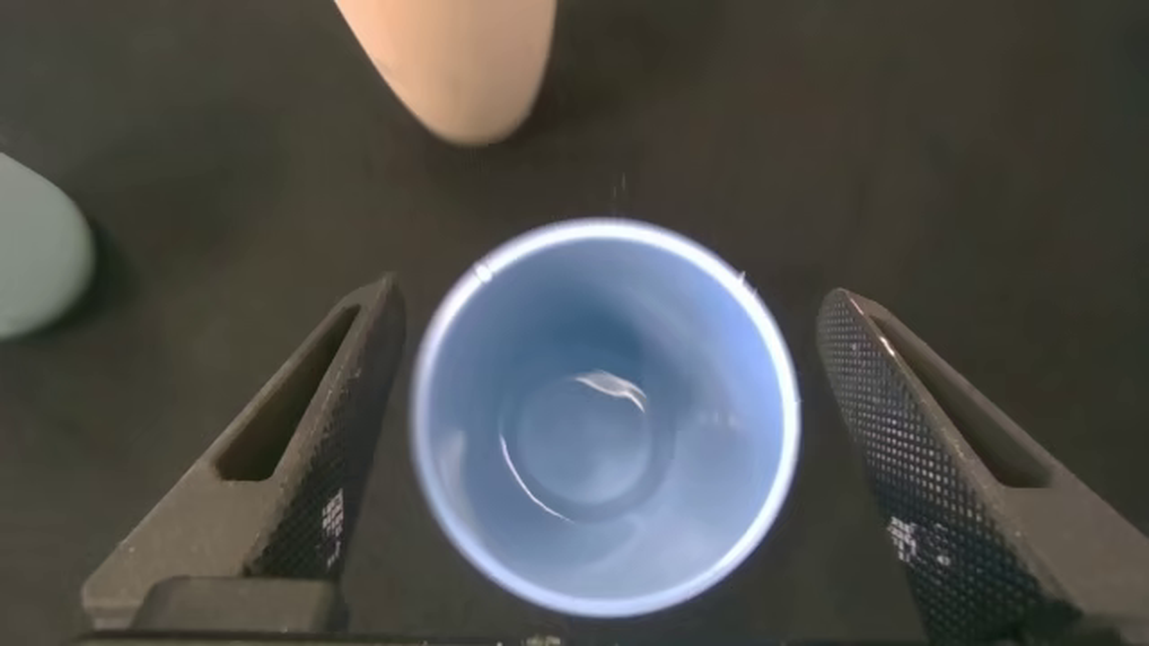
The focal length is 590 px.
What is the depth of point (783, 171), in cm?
24.6
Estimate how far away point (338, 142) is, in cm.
24.5
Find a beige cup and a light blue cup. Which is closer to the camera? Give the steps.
Beige cup: at (456, 51), depth ≈ 17.7 cm
Light blue cup: at (604, 395), depth ≈ 20.8 cm
Depths: 17.7 < 20.8
Closer to the camera: beige cup
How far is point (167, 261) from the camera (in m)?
0.23
